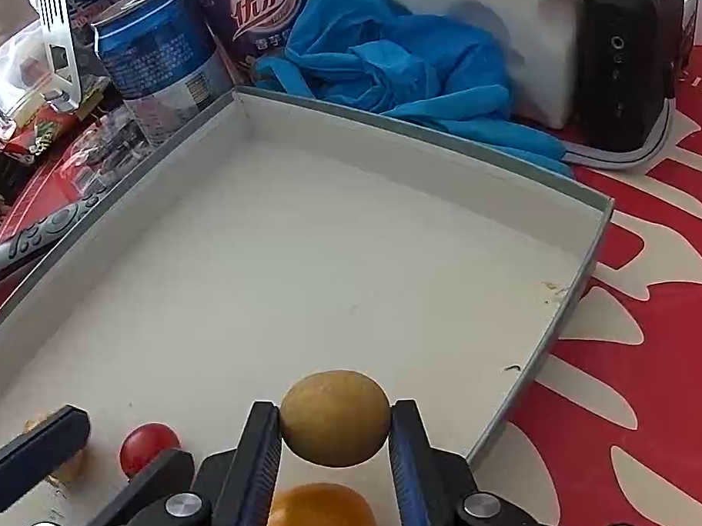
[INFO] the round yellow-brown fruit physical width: 2.6 cm
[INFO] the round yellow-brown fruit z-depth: 10.7 cm
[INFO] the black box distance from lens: 14.8 cm
